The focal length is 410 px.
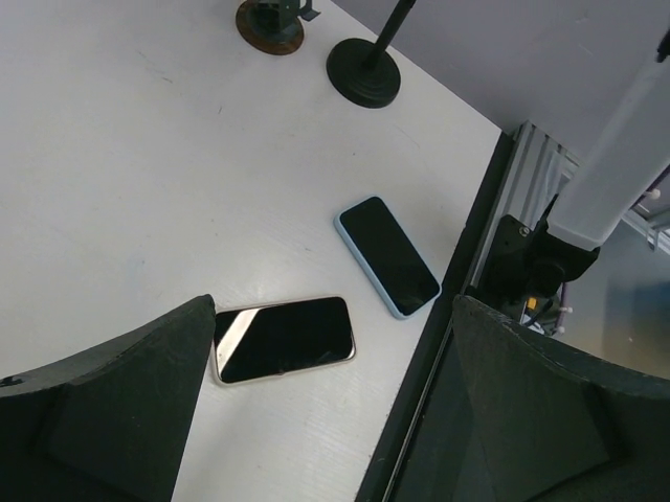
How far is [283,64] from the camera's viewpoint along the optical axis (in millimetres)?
545

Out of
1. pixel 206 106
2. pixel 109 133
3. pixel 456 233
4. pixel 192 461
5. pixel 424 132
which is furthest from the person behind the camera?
pixel 424 132

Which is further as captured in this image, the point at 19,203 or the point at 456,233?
the point at 456,233

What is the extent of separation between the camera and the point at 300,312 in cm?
43.3

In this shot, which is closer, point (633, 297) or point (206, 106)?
point (206, 106)

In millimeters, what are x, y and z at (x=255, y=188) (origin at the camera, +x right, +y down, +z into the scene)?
(-94, -79, 471)

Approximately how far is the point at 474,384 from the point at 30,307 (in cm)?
38.5

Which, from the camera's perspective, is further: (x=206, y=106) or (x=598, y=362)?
(x=206, y=106)

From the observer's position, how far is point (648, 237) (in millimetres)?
710

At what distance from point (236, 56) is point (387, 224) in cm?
28.8

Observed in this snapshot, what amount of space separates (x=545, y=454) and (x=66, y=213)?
438mm

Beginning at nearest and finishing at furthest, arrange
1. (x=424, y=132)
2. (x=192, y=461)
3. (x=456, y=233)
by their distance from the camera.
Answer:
(x=192, y=461) < (x=456, y=233) < (x=424, y=132)

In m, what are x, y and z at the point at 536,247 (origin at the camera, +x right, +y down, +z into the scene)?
(0.217, -0.011, 0.446)

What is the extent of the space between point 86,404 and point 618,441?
8.9 centimetres

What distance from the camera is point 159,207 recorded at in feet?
1.390

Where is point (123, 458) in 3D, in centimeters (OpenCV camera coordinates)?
(-4.6, 4.3, 8.6)

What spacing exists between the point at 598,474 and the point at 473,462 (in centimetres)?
44.6

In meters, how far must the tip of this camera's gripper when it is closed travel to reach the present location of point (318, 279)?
0.314

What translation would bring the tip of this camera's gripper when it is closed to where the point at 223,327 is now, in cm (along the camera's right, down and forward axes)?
(-10.9, 5.1, 25.0)

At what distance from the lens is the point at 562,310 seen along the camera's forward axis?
574 mm

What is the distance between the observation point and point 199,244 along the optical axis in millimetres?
427

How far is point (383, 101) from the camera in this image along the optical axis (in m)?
0.574

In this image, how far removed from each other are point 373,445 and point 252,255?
9.29 inches

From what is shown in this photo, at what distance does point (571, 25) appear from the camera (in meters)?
0.557

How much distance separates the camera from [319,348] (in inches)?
16.81

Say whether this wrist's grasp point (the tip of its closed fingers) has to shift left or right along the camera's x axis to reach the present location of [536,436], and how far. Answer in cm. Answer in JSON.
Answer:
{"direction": "right", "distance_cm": 4.4}

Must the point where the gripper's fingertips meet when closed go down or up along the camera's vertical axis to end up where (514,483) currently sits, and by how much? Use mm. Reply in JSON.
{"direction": "down", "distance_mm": 38}
